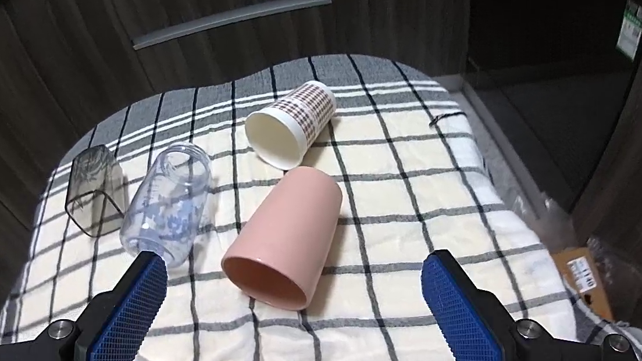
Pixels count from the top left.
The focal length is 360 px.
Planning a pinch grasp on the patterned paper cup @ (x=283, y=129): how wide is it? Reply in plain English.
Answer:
It's about 5.9cm across.
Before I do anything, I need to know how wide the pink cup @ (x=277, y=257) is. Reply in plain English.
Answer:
Around 6.4cm across.
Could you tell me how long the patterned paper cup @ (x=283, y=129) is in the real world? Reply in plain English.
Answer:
I'd put the patterned paper cup @ (x=283, y=129) at 10.6cm.
